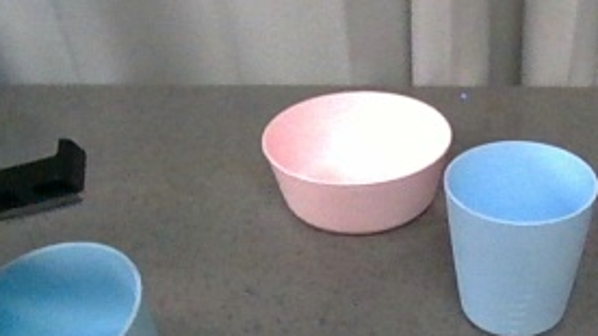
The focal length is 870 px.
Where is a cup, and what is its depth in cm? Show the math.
Pixel: (521, 198)
Edge pixels: (451, 239), (583, 239)
Span in pixels = 583 - 451 = 132 px
True span: about 6.5 cm
Distance = focal length * true span / span in pixels = 870 * 6.5 / 132 = 42.8 cm
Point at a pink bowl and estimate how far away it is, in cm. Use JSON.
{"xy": [354, 154], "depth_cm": 60.5}
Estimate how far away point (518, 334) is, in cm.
45.4
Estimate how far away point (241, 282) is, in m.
0.502
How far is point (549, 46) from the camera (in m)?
0.693
